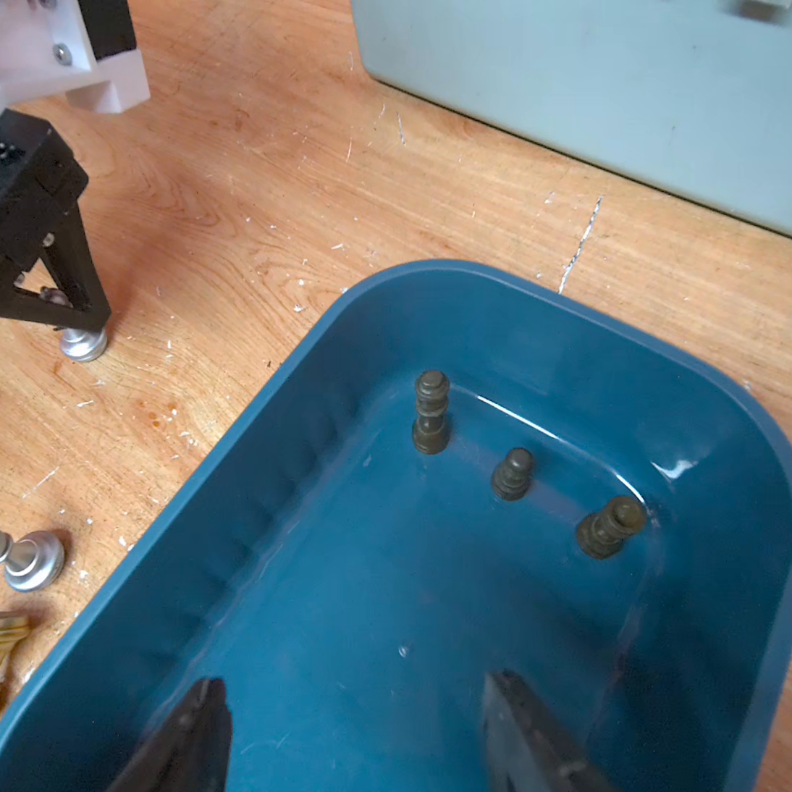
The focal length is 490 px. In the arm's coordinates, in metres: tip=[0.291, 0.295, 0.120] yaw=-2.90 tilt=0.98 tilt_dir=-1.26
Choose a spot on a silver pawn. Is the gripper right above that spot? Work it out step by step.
Silver pawn: at (34, 559)
Spot straight below the gripper: (386, 707)
Offset right in the image ≈ -0.155 m
Offset up in the image ≈ 0.053 m
Image right, in the arm's axes = (cos(yaw), sin(yaw)) = (cos(-2.90), sin(-2.90)) = (-0.971, -0.239)
Image up, in the arm's axes = (-sin(yaw), cos(yaw)) = (0.239, -0.971)
Move = offset right × image right + offset up × image up = -0.155 × (-0.971, -0.239) + 0.053 × (0.239, -0.971) = (0.163, -0.014) m
Goal = tip + move = (0.291, 0.295) + (0.163, -0.014) = (0.454, 0.281) m
Length of the move = √(0.163² + (-0.014)²) = 0.164 m
Lined up (within 0.02 m)? 0.164 ≥ 0.02, so no
